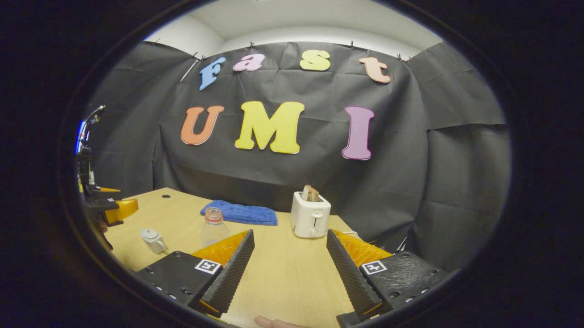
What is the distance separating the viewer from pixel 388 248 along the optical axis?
0.666m

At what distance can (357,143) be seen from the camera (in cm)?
68.1

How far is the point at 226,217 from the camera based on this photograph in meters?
0.580

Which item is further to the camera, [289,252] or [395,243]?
[395,243]

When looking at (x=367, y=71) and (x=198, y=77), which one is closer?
(x=367, y=71)

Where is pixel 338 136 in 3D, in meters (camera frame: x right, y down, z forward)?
(0.227, -0.173, 0.701)

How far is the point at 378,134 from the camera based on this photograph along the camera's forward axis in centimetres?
67.2

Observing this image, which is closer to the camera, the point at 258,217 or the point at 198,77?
the point at 258,217

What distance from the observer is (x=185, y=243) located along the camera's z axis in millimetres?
309

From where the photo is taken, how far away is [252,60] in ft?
2.622

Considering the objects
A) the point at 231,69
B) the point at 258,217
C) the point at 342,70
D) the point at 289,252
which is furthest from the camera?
the point at 231,69

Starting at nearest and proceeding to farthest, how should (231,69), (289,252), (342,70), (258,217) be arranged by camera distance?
(289,252) < (258,217) < (342,70) < (231,69)

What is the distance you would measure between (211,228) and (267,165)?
0.573m

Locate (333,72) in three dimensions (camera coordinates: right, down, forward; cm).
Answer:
(25.5, -68.6, 72.3)

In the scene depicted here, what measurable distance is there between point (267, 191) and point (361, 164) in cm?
52.0

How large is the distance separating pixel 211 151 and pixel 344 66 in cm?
106.3

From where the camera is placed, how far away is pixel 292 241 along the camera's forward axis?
50.0 cm

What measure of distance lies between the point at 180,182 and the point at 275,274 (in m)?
0.950

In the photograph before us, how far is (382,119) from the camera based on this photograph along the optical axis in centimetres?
66.3

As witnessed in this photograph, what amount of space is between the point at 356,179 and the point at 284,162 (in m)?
0.392

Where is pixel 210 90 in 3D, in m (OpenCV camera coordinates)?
(-0.619, -0.652, 0.826)

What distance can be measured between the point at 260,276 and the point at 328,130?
0.748 metres

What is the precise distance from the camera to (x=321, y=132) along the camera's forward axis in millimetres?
723
